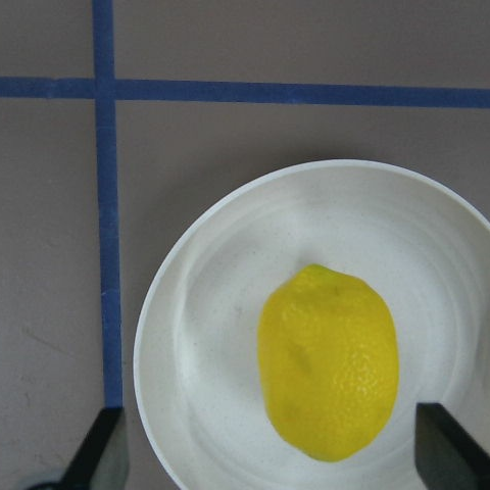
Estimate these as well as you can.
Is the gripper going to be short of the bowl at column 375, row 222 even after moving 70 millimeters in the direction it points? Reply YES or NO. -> YES
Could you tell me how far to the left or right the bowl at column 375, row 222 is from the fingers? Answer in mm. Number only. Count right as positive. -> 61
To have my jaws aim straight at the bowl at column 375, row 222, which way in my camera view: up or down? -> up
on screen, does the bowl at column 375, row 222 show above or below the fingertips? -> above
